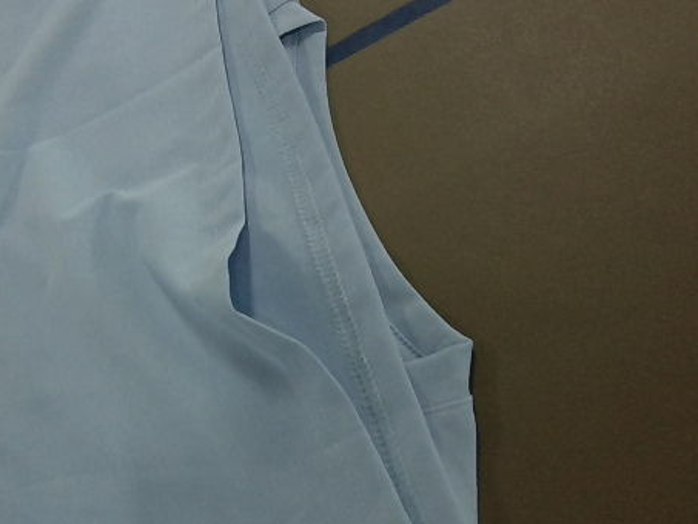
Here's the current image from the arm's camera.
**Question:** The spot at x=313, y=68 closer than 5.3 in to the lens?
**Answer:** No

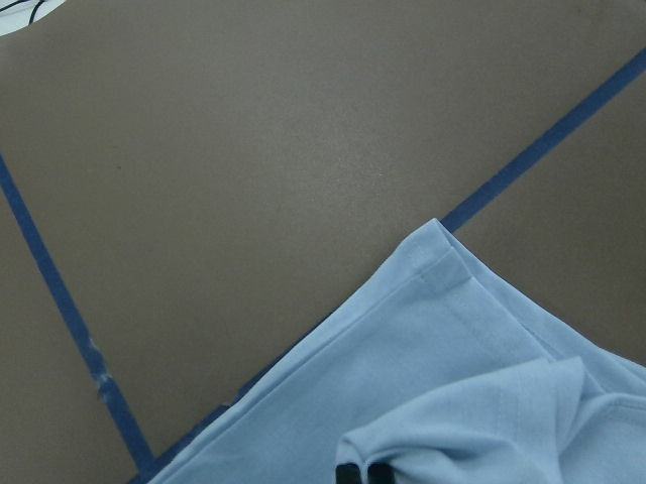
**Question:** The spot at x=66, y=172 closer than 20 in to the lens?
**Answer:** Yes

